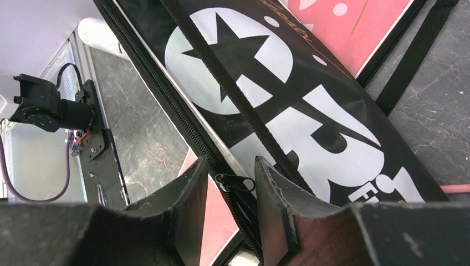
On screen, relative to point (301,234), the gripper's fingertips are higher.
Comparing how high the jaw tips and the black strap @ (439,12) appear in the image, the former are lower.
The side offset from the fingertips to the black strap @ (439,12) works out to 21.0 centimeters to the right.
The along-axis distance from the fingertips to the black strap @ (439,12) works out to 16.7 centimeters.
